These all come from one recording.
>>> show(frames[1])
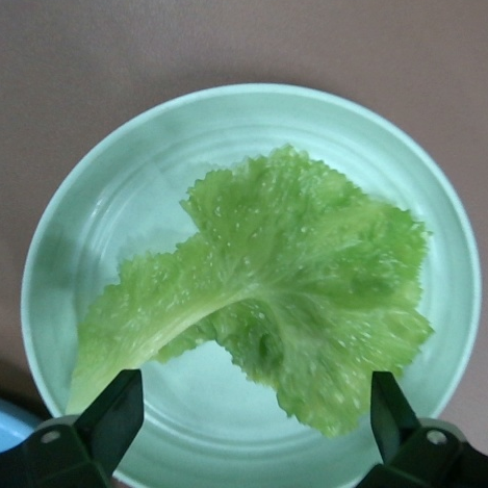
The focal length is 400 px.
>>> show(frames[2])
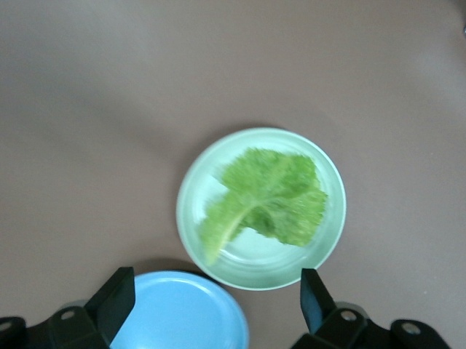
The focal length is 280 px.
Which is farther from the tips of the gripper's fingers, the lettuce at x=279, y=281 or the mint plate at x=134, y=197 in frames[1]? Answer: mint plate
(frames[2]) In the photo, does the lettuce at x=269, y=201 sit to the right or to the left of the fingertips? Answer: right
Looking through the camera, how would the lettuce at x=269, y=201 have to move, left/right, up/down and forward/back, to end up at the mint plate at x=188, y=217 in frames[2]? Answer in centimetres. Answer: 9.6 to the left, 2.0 down and 0.1 forward
